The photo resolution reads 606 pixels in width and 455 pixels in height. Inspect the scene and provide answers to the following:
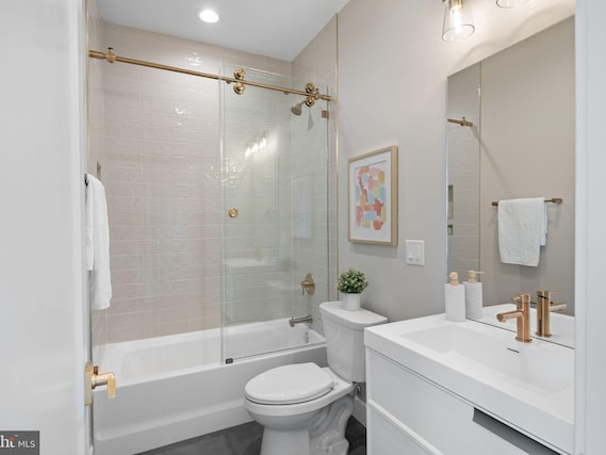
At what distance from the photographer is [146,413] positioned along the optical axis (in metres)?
1.93

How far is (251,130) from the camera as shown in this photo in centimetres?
228

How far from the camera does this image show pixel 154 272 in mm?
2598

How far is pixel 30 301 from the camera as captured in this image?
307mm

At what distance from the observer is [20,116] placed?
0.28 m

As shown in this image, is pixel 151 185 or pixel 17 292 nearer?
pixel 17 292

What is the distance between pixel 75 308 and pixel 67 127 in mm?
286

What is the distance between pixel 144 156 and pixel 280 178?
3.59ft

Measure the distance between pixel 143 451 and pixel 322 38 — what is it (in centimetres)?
302

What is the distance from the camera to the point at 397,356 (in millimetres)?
1152

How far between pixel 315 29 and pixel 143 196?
6.12 ft

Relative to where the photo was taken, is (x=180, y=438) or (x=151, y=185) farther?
(x=151, y=185)

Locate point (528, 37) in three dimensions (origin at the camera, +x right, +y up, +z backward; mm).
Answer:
(827, 694, -1191)

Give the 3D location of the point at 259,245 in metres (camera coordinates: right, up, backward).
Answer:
(-0.31, -0.13, -2.34)

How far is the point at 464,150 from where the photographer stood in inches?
57.0

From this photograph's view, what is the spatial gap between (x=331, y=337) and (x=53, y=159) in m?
1.74

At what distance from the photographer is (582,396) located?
1.56ft

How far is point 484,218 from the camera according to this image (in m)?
1.37

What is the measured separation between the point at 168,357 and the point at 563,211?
2.60 meters

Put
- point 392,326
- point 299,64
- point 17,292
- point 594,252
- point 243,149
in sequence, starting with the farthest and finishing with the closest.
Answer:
point 299,64 > point 243,149 > point 392,326 > point 594,252 > point 17,292

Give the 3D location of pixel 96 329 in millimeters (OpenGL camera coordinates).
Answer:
(-1316, -651, -2108)

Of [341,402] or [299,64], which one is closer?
[341,402]

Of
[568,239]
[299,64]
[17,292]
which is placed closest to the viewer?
[17,292]
